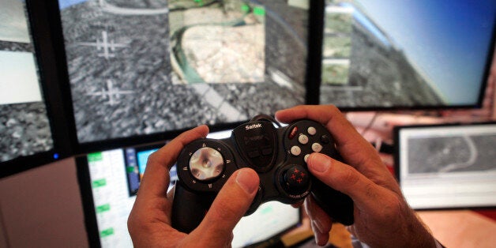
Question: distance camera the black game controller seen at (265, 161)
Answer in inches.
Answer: 11.1 inches

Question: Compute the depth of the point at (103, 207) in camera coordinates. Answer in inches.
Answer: 13.5 inches

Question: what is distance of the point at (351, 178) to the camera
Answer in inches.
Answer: 9.9 inches

